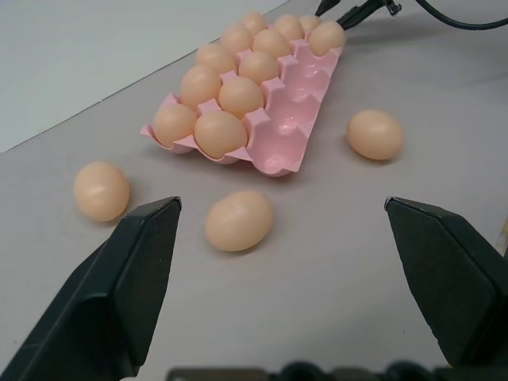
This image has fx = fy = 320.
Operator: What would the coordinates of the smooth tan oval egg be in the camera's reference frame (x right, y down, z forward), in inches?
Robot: (-0.3, 0.7, 7.7)
